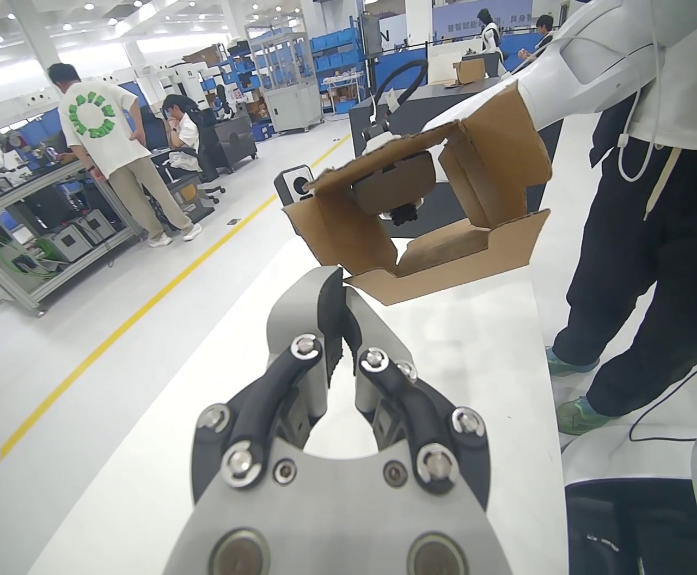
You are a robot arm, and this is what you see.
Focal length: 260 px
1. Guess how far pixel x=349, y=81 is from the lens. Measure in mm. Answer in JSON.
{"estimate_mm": 5652}
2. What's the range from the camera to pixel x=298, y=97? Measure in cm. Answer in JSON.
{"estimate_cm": 494.5}
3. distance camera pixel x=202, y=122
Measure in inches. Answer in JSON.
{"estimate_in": 130.3}
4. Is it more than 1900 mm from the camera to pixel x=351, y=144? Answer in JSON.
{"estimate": true}
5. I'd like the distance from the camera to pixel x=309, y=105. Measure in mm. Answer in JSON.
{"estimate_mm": 5256}
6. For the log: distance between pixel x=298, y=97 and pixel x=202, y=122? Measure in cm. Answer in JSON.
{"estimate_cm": 246.0}
